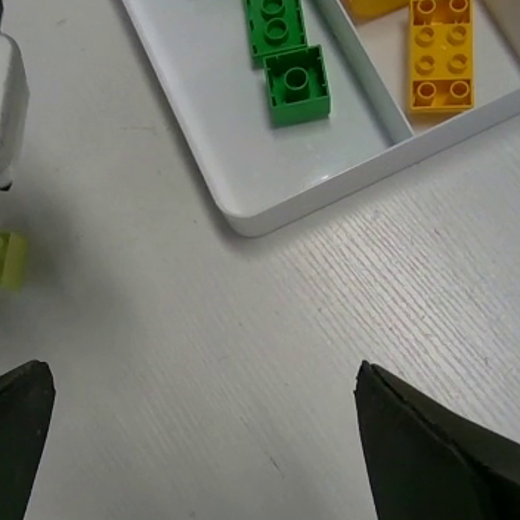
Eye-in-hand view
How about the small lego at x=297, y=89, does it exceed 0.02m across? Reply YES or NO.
YES
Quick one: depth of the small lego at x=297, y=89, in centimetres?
I'd say 30.7cm.
